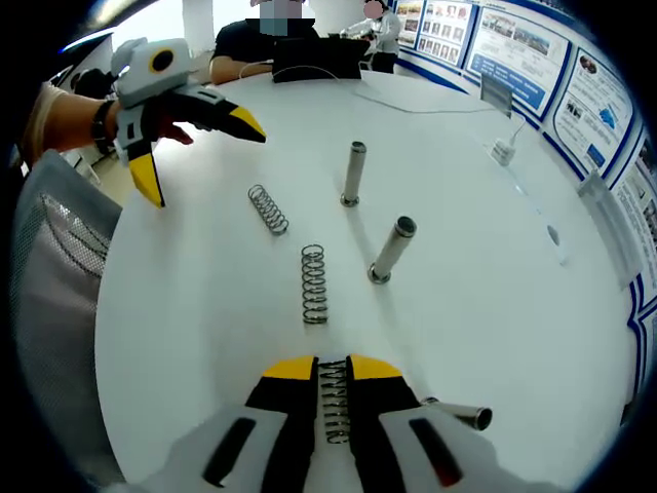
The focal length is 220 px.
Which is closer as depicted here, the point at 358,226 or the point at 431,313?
the point at 431,313

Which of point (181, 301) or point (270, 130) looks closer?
point (181, 301)

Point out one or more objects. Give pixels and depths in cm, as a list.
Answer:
- held spring (335, 404): 10.8 cm

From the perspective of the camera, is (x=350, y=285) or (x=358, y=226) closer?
(x=350, y=285)

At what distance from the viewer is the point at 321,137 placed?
24.3cm

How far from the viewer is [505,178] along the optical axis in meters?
0.25

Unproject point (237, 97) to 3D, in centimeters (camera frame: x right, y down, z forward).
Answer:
(-20.1, -33.0, 33.3)

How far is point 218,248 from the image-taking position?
155 mm

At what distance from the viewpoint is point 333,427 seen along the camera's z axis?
0.10m

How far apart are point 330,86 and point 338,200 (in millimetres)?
366

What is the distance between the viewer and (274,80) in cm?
37.8

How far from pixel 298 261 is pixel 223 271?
0.06 metres

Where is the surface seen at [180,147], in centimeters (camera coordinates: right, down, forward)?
(-22.6, -15.8, 23.2)

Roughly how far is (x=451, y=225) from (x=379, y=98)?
13.04 inches

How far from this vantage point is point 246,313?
0.13 meters

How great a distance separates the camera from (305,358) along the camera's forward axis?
0.348 ft

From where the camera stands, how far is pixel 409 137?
26.5cm

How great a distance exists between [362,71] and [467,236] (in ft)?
2.10
